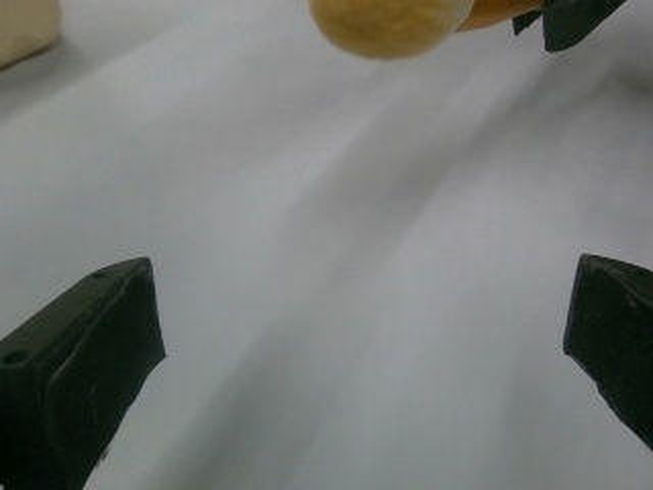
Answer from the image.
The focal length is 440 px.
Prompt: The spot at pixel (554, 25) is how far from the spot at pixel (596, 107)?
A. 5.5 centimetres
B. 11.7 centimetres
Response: B. 11.7 centimetres

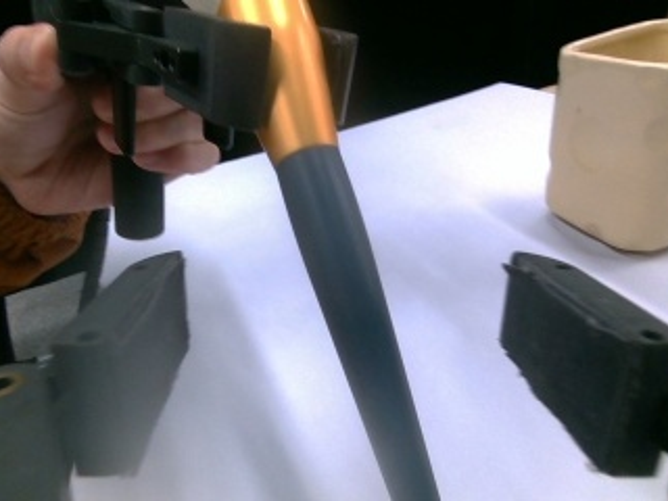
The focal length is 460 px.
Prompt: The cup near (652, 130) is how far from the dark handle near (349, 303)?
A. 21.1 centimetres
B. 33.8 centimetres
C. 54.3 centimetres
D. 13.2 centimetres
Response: A. 21.1 centimetres

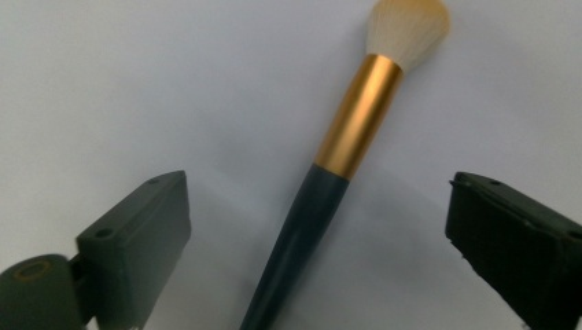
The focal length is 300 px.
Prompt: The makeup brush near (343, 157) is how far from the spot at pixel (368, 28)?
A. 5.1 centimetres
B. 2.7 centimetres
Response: A. 5.1 centimetres

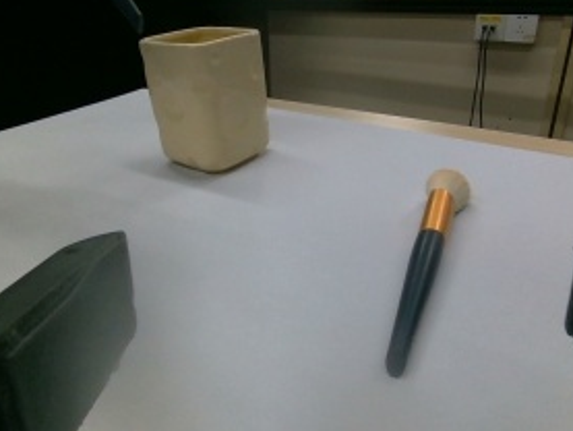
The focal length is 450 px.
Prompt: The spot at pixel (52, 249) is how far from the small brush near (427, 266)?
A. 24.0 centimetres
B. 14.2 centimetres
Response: A. 24.0 centimetres

